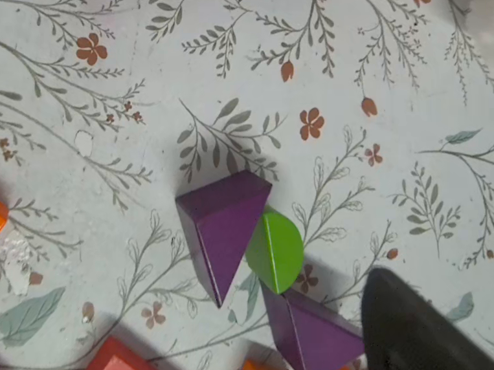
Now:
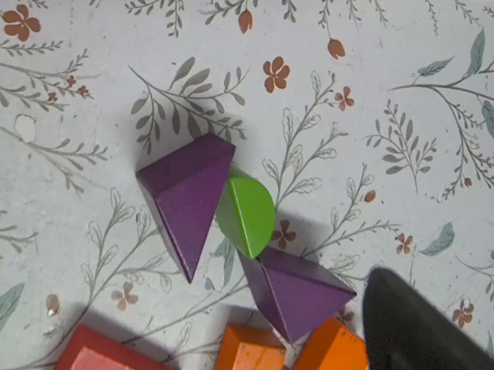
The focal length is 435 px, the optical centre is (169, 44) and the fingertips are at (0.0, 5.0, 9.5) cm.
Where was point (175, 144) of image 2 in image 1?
[214, 177]
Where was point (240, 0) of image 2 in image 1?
[284, 52]
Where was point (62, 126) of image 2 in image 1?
[115, 146]
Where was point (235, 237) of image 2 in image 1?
[263, 271]
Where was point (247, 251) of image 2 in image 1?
[274, 287]
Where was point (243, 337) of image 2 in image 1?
out of view
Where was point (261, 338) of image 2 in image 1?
out of view
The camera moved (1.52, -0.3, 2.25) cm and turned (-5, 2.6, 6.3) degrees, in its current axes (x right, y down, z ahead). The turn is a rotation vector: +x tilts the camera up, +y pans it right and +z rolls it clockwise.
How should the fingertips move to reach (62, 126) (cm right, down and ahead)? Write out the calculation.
Match in image 1: (115, 146)
Lens distortion: small
With the camera's turn undone = (115, 146) rotated by (5, -2.6, -6.3) degrees = (105, 114)
Disparity in x = 105 - 62 = 43 px
Pixels from centre = 105 - 169 = -64 px
Depth = (focal length · move right - pixels from centre · move ahead) / disparity = (435 · 1.52 - (-64) · 2.25) / 43 = (661.2 - (-144)) / 43 = 805.2 / 43 = 18.7 cm
Right of the camera ≈ -4.6 cm
Down from the camera ≈ 3.3 cm
Offset = (right, down, depth) - fingertips = (-4.6, 3.3, 18.7) - (0.0, 5.0, 9.5) = (-4.6, -1.7, 9.2) cm
Would the fingertips close on that exact spot? no
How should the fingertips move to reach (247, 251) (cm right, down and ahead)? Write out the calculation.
Match in image 1: (274, 287)
Lens distortion: small, but non-square pixels can throw off triangulation
Depth ≈ 19.3 cm
Right of the camera ≈ 3.5 cm
Down from the camera ≈ 8.6 cm
Offset = (right, down, depth) - fingertips = (3.5, 8.6, 19.3) - (0.0, 5.0, 9.5) = (3.5, 3.6, 9.8) cm
Would the fingertips close on that exact spot? no
